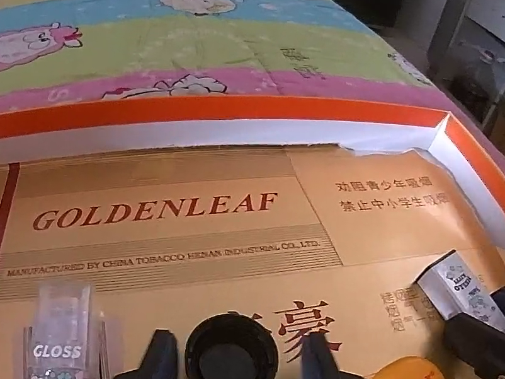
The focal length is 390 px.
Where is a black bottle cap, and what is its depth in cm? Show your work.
Pixel: (230, 359)
Edges: (186, 369), (276, 348)
Span in pixels = √((276 - 186)² + (369 - 348)²) = 92 px
Real span ≈ 3.0 cm
Depth = focal length · real span / span in pixels = 390 · 3.0 / 92 = 12.7 cm
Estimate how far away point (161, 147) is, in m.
0.197
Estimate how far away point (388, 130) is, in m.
0.220
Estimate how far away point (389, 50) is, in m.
0.374
